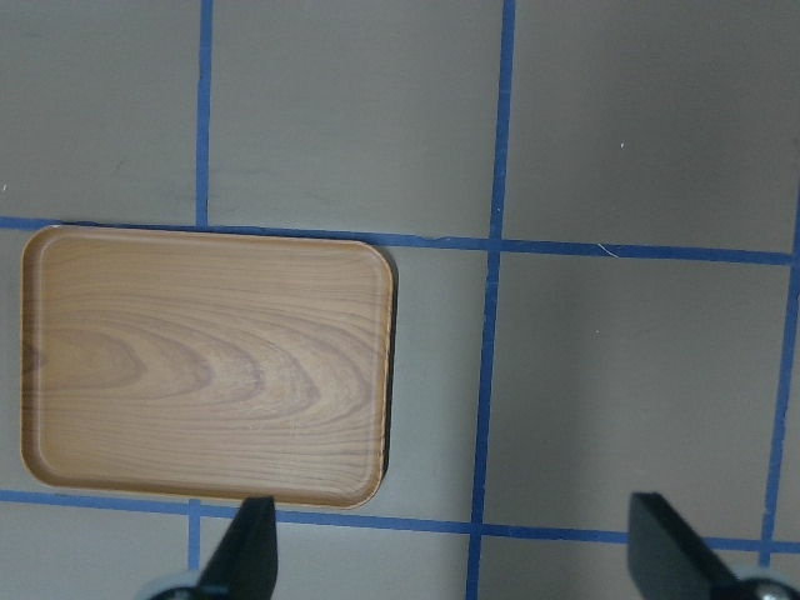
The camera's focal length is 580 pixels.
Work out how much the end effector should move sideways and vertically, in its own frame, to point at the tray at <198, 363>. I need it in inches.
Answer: 7.5 left, 1.3 down
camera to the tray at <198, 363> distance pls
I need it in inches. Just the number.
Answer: 19.4
